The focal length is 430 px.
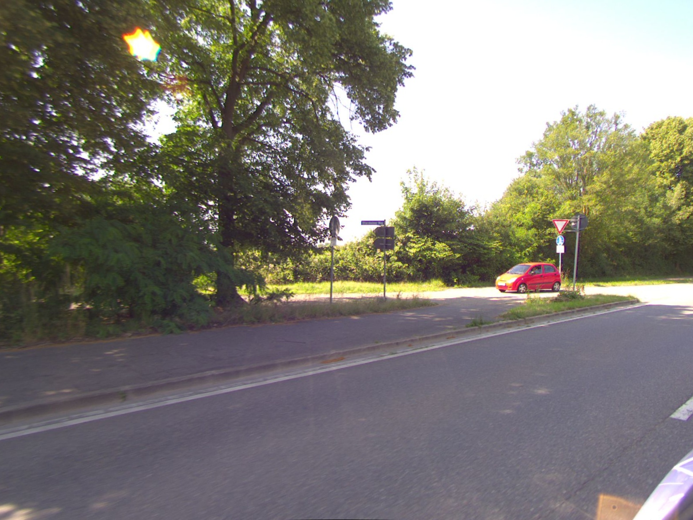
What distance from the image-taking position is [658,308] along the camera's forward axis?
13.6 metres

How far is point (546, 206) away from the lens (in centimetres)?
3192

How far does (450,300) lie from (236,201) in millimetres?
10488

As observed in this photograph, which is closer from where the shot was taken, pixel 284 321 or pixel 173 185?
pixel 284 321

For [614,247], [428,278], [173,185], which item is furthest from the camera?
[614,247]

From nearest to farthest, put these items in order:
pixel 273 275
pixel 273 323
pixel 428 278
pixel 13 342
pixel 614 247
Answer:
1. pixel 13 342
2. pixel 273 323
3. pixel 273 275
4. pixel 428 278
5. pixel 614 247

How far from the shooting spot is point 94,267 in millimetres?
7237

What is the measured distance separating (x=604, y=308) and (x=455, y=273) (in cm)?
1261

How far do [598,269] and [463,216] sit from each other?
1411 cm

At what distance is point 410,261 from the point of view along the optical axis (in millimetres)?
26561

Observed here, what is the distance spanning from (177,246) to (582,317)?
10.2 meters

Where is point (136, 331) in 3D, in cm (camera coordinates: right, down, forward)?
(-368, 121, 752)

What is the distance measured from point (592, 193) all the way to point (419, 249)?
56.8 feet

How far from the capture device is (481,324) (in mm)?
9410

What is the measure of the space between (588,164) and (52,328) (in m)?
37.6

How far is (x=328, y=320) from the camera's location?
32.9 ft

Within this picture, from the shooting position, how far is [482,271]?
2784 cm

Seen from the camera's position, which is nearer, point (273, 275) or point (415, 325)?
point (415, 325)

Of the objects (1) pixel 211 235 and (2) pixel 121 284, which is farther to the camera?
(1) pixel 211 235

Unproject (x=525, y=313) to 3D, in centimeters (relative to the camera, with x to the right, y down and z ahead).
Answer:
(447, 129, 1080)

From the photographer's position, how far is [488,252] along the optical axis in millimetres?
27508

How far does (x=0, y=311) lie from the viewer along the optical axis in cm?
713

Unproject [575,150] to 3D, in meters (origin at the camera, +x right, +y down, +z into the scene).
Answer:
(16.79, -7.76, 31.57)
